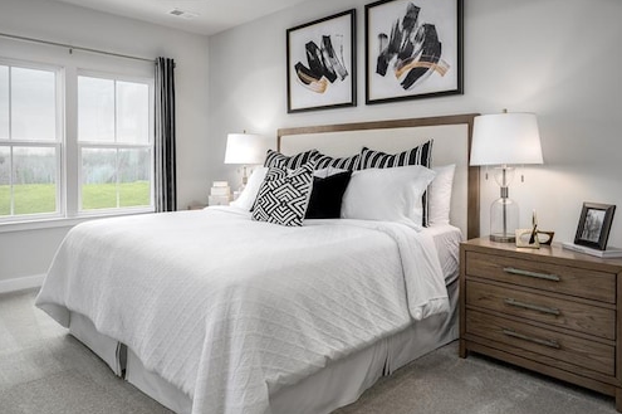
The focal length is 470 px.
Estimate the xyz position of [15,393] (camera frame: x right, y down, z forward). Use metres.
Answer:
(-1.41, 0.89, 2.19)

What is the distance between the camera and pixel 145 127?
4920mm

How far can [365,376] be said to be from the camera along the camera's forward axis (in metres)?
2.25

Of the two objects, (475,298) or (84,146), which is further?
(84,146)

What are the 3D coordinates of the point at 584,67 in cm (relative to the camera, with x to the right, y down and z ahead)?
(150, -77, 266)

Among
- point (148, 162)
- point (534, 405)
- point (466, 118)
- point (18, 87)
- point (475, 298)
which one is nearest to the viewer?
point (534, 405)

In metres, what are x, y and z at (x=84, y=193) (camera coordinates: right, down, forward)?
(-2.19, -0.13, 4.48)

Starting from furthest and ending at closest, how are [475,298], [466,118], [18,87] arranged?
[18,87] → [466,118] → [475,298]

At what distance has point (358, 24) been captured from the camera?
3.78 m

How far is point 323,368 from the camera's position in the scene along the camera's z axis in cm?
191

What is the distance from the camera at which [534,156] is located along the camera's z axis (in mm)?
2579

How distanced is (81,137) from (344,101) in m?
2.52

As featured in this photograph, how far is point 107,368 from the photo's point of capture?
8.14ft

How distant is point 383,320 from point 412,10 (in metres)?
2.29

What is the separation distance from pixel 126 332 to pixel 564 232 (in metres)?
2.44

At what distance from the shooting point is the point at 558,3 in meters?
2.75

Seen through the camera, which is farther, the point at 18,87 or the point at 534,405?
the point at 18,87

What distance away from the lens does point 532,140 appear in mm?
2588

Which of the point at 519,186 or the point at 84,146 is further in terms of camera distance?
the point at 84,146

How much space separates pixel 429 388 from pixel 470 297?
0.58 metres

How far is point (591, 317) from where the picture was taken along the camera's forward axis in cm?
219

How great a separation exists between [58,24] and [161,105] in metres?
1.13

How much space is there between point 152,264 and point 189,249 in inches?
7.1
